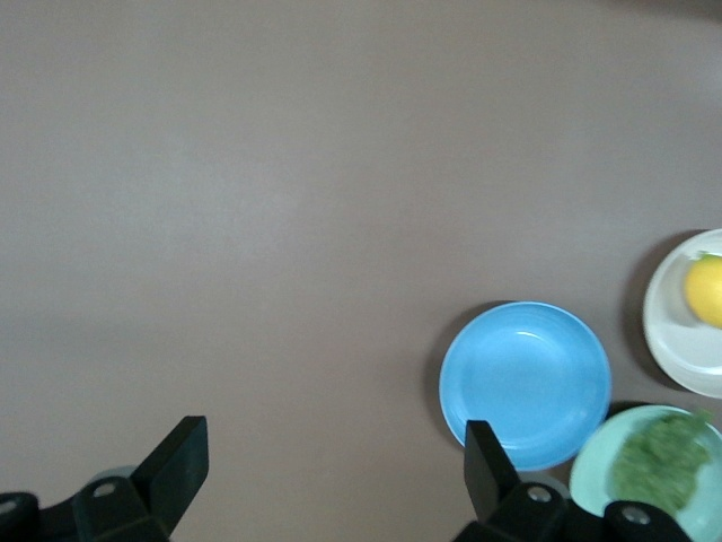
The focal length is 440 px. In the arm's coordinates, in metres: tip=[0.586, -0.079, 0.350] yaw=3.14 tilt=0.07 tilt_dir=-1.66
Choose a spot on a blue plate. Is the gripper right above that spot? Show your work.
Blue plate: pixel (525, 369)
Where the gripper would land: (355, 322)
Gap right in the picture ≈ 0.201 m
Gap up in the picture ≈ -0.061 m
Picture right, in the arm's axes = (cos(yaw), sin(yaw)) = (cos(3.14), sin(3.14)) = (-1.000, 0.002)
Picture up, in the arm's axes = (-sin(yaw), cos(yaw)) = (-0.002, -1.000)
Move = gap right · picture right + gap up · picture up = 0.201 · (-1.000, 0.002) + (-0.061) · (-0.002, -1.000) = (-0.201, 0.061) m
Goal = tip + move = (0.586, -0.079) + (-0.201, 0.061) = (0.385, -0.018) m
Distance to move = √((-0.201)² + 0.061²) = 0.210 m
Lined up (within 0.02 m)? 0.210 ≥ 0.02, so no
